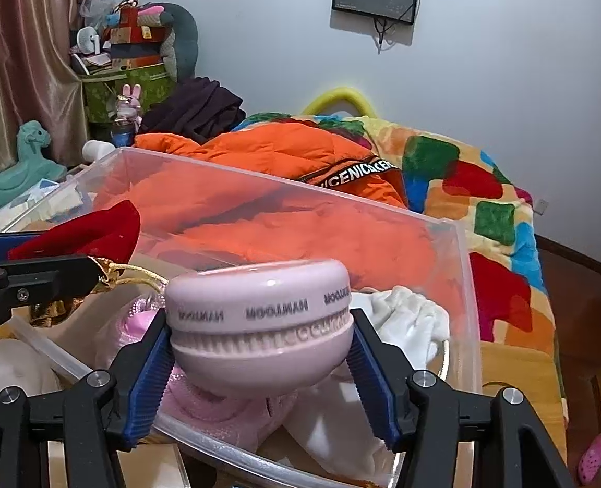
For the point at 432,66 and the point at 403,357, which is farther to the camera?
the point at 432,66

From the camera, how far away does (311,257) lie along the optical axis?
8.90 inches

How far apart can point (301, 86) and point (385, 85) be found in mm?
446

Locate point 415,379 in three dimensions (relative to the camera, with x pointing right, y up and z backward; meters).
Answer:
(0.032, -0.036, -0.077)

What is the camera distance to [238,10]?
54.01 inches

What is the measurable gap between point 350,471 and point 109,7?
2.279m

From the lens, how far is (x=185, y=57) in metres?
1.435

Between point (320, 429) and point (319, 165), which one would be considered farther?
point (319, 165)

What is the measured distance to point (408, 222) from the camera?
189 millimetres

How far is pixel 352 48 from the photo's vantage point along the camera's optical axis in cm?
139.1

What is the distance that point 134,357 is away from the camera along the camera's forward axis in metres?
0.079

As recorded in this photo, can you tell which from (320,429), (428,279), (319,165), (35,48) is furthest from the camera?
(35,48)

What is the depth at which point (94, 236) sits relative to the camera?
134 millimetres

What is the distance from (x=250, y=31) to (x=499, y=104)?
1368 mm

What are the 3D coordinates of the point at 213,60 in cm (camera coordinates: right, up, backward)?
(-46.5, 104.3, -156.9)

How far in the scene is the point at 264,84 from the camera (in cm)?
160.8

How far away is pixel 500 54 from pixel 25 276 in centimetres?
182.5

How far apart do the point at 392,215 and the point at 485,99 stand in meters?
1.632

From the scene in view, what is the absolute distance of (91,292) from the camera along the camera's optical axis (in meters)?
0.119

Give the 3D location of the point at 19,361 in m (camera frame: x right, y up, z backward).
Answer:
(-0.149, -0.067, -0.116)

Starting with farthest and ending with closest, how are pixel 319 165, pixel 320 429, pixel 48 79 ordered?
pixel 48 79 > pixel 319 165 > pixel 320 429

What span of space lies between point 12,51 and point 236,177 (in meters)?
1.851

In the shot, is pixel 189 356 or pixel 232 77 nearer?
pixel 189 356
